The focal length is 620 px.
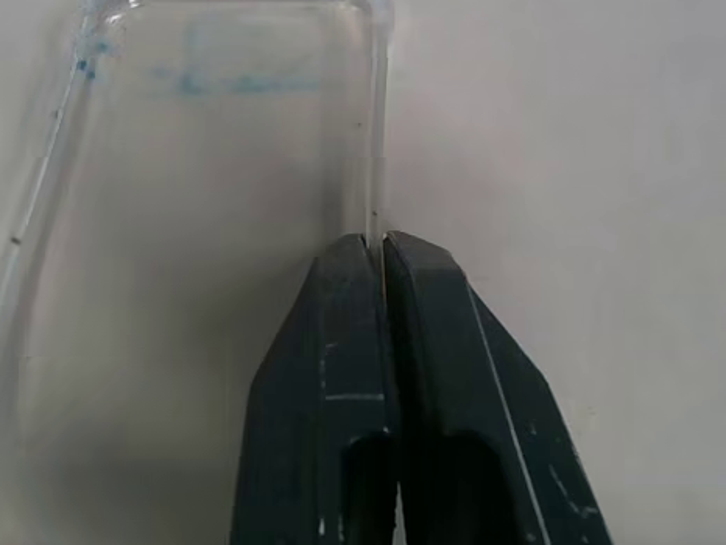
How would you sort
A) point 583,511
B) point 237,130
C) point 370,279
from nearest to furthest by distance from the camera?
point 583,511 < point 370,279 < point 237,130

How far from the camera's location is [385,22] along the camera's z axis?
0.114m

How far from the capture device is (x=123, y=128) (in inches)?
4.20

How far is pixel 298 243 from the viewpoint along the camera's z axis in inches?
4.06

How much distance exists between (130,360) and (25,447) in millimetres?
20

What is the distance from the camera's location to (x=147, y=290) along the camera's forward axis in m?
0.099

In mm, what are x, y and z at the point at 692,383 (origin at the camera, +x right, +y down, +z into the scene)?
(50, 17, 96)

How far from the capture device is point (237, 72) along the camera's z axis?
0.365 feet

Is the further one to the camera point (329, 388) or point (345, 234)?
point (345, 234)

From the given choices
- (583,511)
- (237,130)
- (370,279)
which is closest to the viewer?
(583,511)

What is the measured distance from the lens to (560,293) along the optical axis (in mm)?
101

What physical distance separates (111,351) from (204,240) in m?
0.024

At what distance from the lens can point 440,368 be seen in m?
0.065

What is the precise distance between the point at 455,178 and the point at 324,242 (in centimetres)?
2.6

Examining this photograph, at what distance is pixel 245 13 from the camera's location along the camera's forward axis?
0.376 ft

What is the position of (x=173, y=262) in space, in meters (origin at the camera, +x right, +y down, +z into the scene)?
(-0.031, -0.002, 0.101)

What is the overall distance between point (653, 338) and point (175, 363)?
0.076 m

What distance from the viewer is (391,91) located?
0.364 ft

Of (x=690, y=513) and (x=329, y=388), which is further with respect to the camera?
(x=690, y=513)

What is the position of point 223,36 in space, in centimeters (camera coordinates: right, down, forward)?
(-2.6, -4.5, 11.3)

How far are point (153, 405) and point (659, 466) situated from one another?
3.00 inches

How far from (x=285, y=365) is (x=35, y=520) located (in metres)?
0.053
